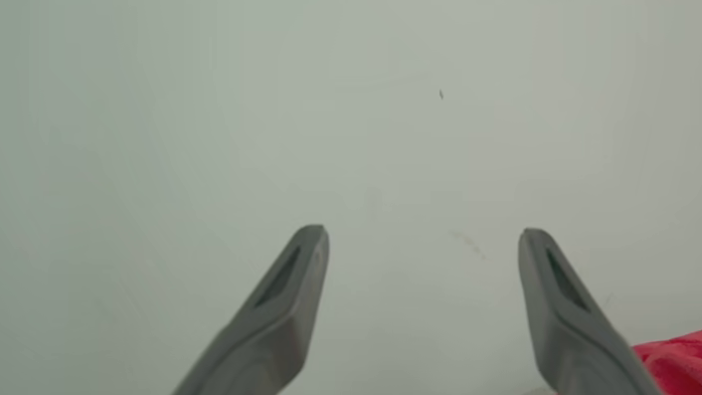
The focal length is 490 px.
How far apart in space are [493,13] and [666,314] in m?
0.395

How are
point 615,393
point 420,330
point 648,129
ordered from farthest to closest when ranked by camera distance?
point 420,330, point 648,129, point 615,393

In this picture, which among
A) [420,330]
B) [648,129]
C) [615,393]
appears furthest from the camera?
[420,330]

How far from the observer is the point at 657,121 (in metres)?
0.464

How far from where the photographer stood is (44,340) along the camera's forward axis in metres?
0.627

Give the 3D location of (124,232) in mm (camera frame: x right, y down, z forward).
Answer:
(-248, 39, 578)

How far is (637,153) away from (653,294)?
0.168 metres

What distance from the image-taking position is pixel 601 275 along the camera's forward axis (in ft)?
1.679

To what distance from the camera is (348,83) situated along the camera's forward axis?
0.504 meters

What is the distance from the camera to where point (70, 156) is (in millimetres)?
565

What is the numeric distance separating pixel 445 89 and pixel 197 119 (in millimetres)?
260

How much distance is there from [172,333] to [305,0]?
40.5 centimetres

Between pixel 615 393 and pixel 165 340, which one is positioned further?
pixel 165 340

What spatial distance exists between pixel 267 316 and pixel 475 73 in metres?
0.447

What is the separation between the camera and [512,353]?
551 millimetres

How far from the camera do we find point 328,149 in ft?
1.716

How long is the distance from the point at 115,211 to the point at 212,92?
0.573ft

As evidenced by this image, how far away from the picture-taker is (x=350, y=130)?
51.5cm

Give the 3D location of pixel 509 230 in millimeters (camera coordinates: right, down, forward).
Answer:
(173, 36, 515)

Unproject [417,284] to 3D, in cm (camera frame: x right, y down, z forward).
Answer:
(7.4, 9.9, 54.6)

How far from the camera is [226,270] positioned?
0.572 metres

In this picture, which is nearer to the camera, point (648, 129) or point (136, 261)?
point (648, 129)

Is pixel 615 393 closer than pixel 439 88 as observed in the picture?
Yes
